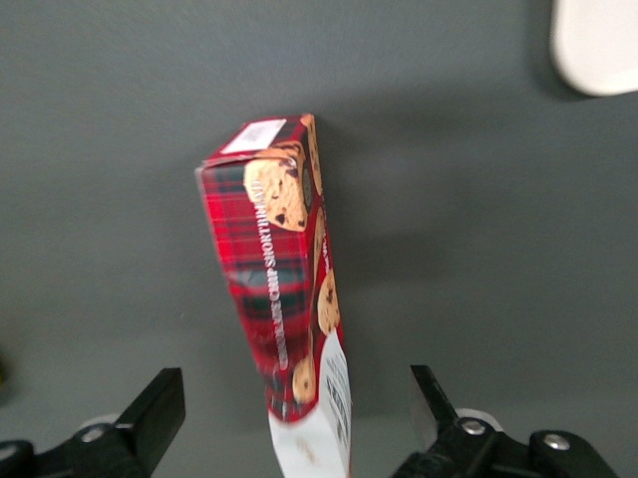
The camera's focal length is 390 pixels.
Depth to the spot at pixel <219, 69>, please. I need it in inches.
8.7
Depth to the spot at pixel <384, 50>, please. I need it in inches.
8.7
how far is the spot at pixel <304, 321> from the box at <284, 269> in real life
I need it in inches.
1.3
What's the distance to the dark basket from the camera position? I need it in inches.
No dark basket in this image.
